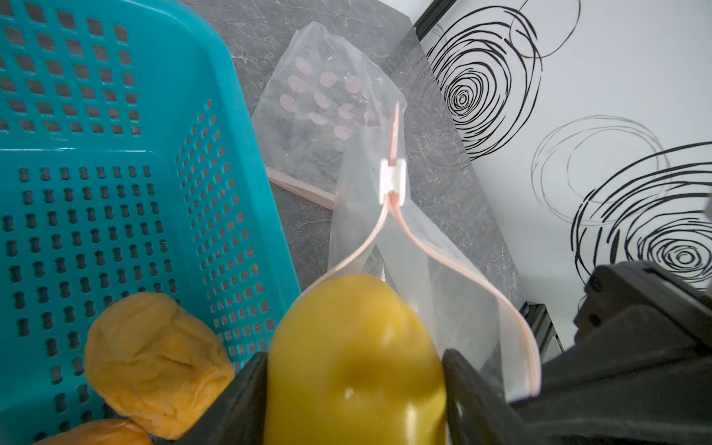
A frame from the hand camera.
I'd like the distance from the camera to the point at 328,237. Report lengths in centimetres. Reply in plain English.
I'd say 29.8 centimetres.

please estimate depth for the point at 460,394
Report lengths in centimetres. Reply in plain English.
It's about 7.7 centimetres away.

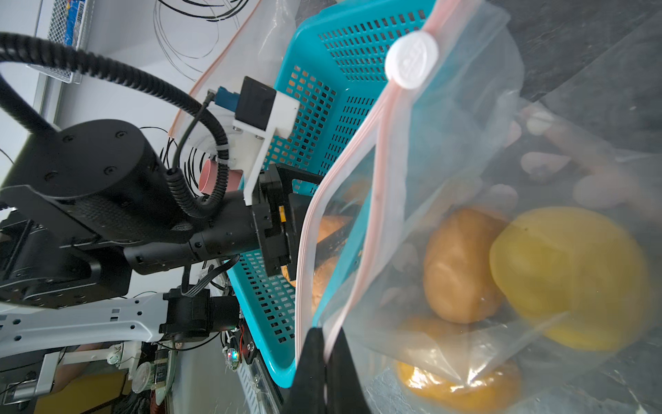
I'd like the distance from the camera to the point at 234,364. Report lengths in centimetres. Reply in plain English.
I'd say 44.7 centimetres.

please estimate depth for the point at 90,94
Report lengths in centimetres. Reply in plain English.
It's about 48.8 centimetres away.

